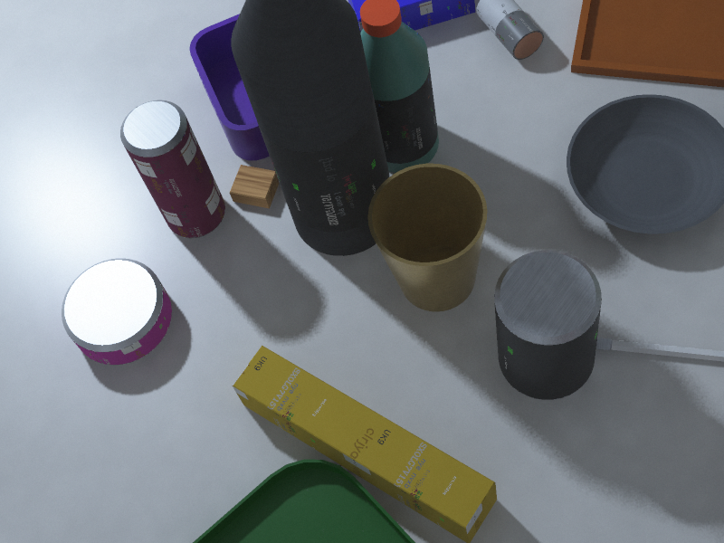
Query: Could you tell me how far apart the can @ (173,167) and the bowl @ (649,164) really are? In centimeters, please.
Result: 39.3
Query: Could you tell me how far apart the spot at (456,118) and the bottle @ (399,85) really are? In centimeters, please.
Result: 13.7
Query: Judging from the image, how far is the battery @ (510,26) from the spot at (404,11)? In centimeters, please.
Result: 9.9
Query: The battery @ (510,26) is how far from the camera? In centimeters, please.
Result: 100.8
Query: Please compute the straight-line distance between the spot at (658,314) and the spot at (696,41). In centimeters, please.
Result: 27.1
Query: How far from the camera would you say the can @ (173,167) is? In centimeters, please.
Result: 88.9
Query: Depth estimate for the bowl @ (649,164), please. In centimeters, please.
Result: 95.5
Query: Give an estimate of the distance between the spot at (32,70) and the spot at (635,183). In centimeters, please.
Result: 57.9
